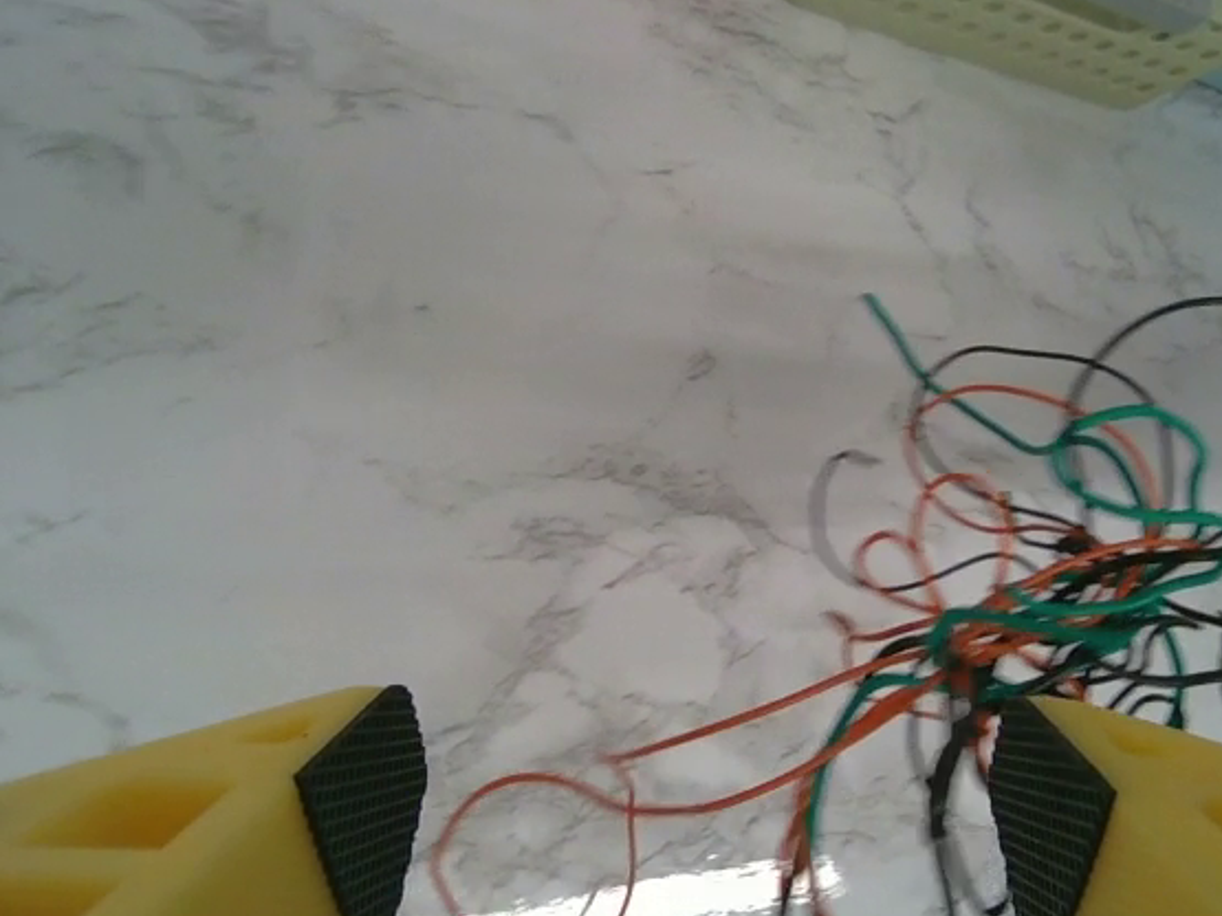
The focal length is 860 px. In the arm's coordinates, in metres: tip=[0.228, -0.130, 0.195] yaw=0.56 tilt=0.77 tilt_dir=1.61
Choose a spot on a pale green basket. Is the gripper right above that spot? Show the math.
Pale green basket: pixel (1104, 23)
Going straight down, the gripper lands at: (449, 642)
Gap right in the image ≈ 0.226 m
Gap up in the image ≈ 0.238 m
Image right, in the arm's axes = (cos(yaw), sin(yaw)) = (cos(0.56), sin(0.56)) = (0.847, 0.531)
Image up, in the arm's axes = (-sin(yaw), cos(yaw)) = (-0.531, 0.847)
Move = gap right × image right + gap up × image up = 0.226 × (0.847, 0.531) + 0.238 × (-0.531, 0.847) = (0.065, 0.322) m
Target = tip + move = (0.228, -0.130) + (0.065, 0.322) = (0.293, 0.192) m
Length of the move = √(0.065² + 0.322²) = 0.328 m
Lined up (within 0.02 m)? 0.328 ≥ 0.02, so no
